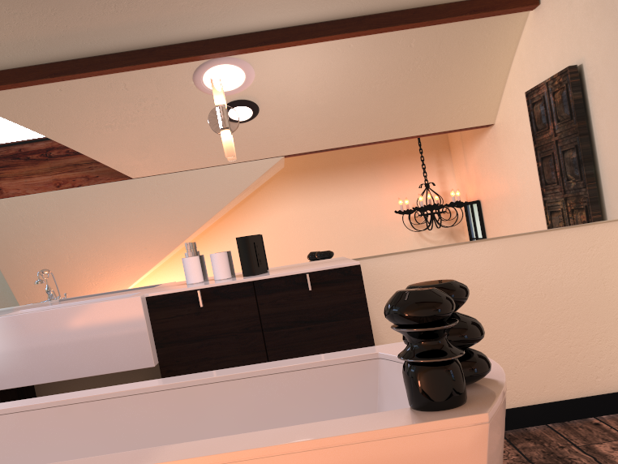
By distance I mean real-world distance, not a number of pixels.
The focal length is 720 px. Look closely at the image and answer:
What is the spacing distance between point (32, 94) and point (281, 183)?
1.12 meters

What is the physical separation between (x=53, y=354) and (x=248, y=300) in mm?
747

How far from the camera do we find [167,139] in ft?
10.1

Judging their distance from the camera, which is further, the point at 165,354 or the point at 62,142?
the point at 62,142

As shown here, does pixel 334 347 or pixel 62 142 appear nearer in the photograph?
pixel 334 347

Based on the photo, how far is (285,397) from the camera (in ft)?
5.99

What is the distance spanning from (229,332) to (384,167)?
3.24 feet

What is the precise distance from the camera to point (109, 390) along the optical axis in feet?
6.05

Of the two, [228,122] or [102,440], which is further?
[228,122]

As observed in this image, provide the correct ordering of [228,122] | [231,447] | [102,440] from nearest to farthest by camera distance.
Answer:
[231,447], [102,440], [228,122]

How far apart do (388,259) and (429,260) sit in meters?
0.18

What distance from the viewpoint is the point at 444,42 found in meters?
3.13

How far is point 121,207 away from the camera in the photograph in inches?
120

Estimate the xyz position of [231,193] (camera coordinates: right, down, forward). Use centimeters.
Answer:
(-33, -16, 307)

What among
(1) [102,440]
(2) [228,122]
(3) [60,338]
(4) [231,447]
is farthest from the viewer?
(2) [228,122]

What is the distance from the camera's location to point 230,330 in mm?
2706

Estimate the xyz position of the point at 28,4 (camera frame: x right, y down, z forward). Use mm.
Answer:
(-1184, -959, 3071)

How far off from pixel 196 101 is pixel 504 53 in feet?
4.36

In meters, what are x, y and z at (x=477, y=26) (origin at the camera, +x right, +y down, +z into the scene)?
(0.71, -0.87, 3.14)

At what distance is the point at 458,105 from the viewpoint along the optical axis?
123 inches

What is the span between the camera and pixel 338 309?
272 cm

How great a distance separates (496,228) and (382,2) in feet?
3.53

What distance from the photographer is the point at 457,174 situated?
122 inches
